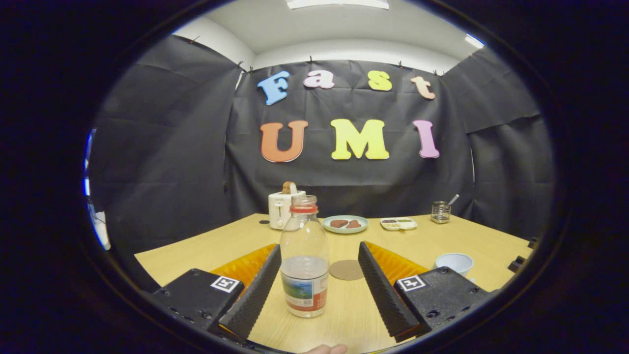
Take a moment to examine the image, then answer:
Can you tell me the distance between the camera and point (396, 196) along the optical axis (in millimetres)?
843

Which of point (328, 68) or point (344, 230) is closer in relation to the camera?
point (344, 230)

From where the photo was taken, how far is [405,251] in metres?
0.350

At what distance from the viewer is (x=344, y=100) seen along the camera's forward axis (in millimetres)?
906

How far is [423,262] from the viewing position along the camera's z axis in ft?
0.899

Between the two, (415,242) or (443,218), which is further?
(443,218)

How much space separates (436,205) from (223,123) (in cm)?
138.4

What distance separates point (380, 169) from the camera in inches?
33.75

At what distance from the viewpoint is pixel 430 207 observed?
817 millimetres

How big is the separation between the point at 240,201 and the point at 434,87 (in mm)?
1775

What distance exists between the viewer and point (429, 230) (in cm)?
48.5

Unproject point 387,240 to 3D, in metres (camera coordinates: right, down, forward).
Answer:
(0.221, 0.209, 0.448)

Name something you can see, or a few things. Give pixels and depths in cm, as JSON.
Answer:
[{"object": "table", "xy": [196, 248], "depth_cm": 34.7}, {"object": "bottle", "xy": [305, 255], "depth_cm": 15.4}]

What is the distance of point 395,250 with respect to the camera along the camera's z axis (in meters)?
0.372

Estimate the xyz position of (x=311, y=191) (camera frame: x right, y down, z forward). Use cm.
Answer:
(-3.8, 5.7, 89.3)

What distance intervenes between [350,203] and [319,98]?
78.8 centimetres

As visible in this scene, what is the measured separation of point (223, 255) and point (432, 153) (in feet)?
3.863

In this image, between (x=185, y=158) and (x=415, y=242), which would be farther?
(x=185, y=158)
